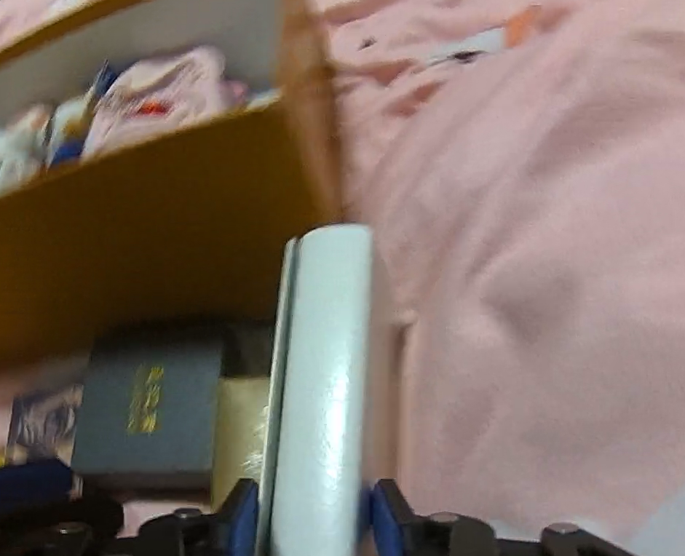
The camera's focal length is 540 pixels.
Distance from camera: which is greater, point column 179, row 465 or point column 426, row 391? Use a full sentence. For point column 179, row 465 versus point column 426, row 391, the deeper object is point column 179, row 465.
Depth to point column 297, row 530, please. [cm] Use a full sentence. The camera is separated from point column 297, row 530 by 12 cm.
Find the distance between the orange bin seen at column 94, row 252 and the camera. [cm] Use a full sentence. The orange bin seen at column 94, row 252 is at a depth of 22 cm.
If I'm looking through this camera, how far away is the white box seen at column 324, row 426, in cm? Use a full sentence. Seen from the camera, the white box seen at column 324, row 426 lies at a depth of 13 cm.
